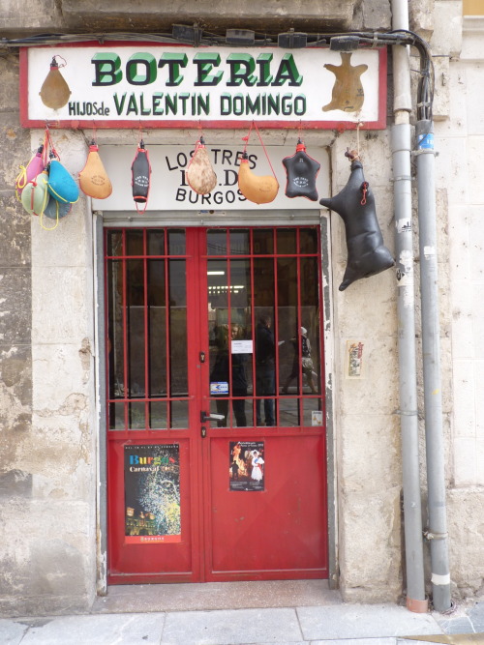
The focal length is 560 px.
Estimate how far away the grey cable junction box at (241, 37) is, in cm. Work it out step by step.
Opposite edges: (225, 36), (254, 38)
True size ~ 20.8 cm
Size in the image = sqrt((254 - 225)**2 + (38 - 36)**2) = 29 px
Depth = focal length * true size / size in the image = 560 * 20.8 / 29 = 401.7 cm
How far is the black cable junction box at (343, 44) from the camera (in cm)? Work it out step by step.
Opposite edges: (329, 43), (359, 43)
True size ~ 21.2 cm
Size in the image = 359 - 329 = 30 px
Depth = focal length * true size / size in the image = 560 * 21.2 / 30 = 395.7 cm
